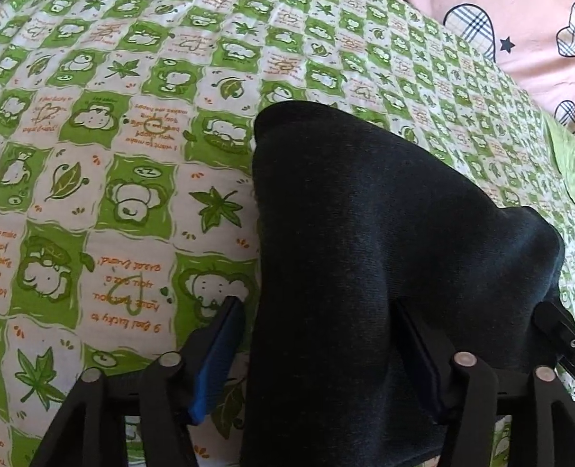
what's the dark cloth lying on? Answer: a green and white patterned sheet
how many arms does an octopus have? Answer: eight
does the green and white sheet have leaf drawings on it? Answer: yes, it does
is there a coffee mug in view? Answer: No, there's no coffee mug in view.
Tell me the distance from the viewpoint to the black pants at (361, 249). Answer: 9.4 cm
